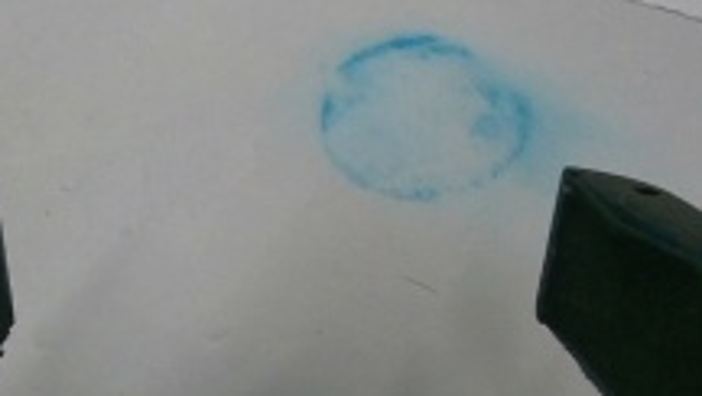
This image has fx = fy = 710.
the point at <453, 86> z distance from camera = 17.0 centimetres
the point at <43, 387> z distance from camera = 12.8 centimetres
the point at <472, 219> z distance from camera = 14.8 centimetres
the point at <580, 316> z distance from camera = 9.8 centimetres
